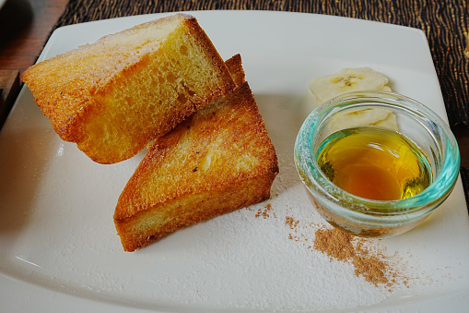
Q1. what is distance of the second toast slice located at 199,169 to the camera
Use meters.
A1. 0.353

Q2. Give the depth of the banana slice located at 347,83 relative to the camera. Use meters.
A2. 0.407

Q3. For the log: distance between the glass bowl rim located at 362,203 and the banana slice located at 347,83? Use meters.
A3. 0.117

Q4. distance from camera to the glass bowl rim? Use meters.
A4. 0.309

Q5. Let me know the depth of point 390,220. Use meters.
A5. 0.311

Q6. How far away from the viewer does the grilled bread located at 130,86 sit? Use meters.
A6. 0.351

Q7. Depth reading at the small glass bowl? Use meters.
A7. 0.309

